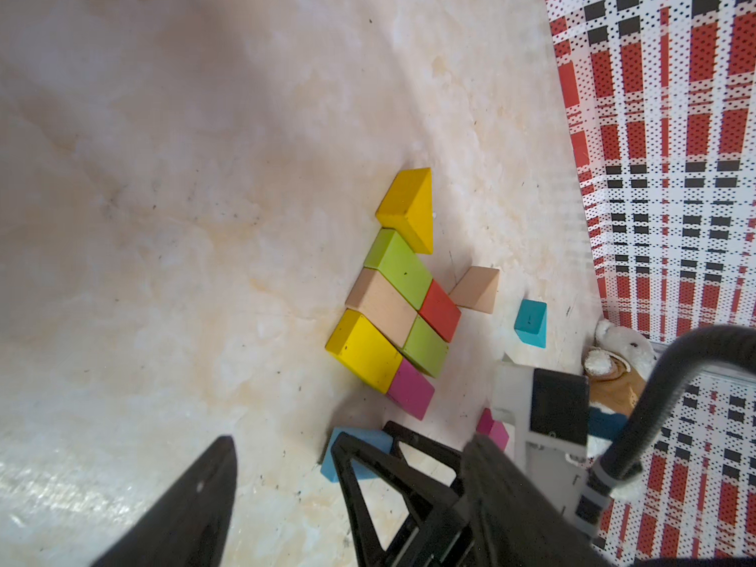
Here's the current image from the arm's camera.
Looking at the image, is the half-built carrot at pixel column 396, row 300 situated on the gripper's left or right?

right

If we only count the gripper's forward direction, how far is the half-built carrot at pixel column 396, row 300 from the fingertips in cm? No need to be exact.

14 cm

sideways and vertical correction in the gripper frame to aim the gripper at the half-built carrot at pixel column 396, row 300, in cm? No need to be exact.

right: 3 cm, then down: 5 cm

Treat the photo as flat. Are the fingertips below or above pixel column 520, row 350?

below

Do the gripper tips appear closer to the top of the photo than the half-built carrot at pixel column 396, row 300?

no

